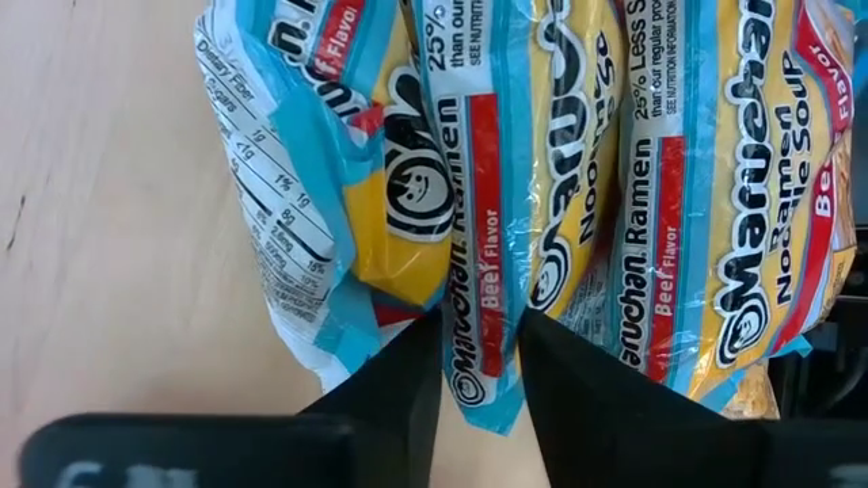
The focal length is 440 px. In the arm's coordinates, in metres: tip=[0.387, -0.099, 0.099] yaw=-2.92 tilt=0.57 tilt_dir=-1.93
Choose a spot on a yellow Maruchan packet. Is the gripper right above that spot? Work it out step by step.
Yellow Maruchan packet: pixel (734, 255)
Spot straight below the gripper: (478, 325)
Gap right in the picture: about 0.060 m
Gap up in the picture: about 0.017 m
Picture right, in the arm's axes = (cos(yaw), sin(yaw)) = (cos(-2.92), sin(-2.92)) = (-0.976, -0.220)
Picture up, in the arm's axes = (-sin(yaw), cos(yaw)) = (0.220, -0.976)
Move = gap right * picture right + gap up * picture up = 0.060 * (-0.976, -0.220) + 0.017 * (0.220, -0.976) = (-0.055, -0.030) m
Target = tip + move = (0.387, -0.099) + (-0.055, -0.030) = (0.332, -0.129) m
Length of the move = sqrt((-0.055)^2 + (-0.030)^2) = 0.063 m
Lined up (within 0.02 m)? 0.063 >= 0.02, so no
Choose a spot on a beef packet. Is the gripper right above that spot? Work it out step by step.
Beef packet: pixel (315, 88)
Spot straight below the gripper: (478, 325)
Gap right in the picture: about -0.042 m
Gap up in the picture: about 0.042 m
Picture right, in the arm's axes = (cos(yaw), sin(yaw)) = (cos(-2.92), sin(-2.92)) = (-0.976, -0.220)
Picture up, in the arm's axes = (-sin(yaw), cos(yaw)) = (0.220, -0.976)
Move = gap right * picture right + gap up * picture up = -0.042 * (-0.976, -0.220) + 0.042 * (0.220, -0.976) = (0.050, -0.032) m
Target = tip + move = (0.387, -0.099) + (0.050, -0.032) = (0.437, -0.131) m
Length of the move = sqrt(0.050^2 + (-0.032)^2) = 0.059 m
Lined up (within 0.02 m)? 0.059 >= 0.02, so no
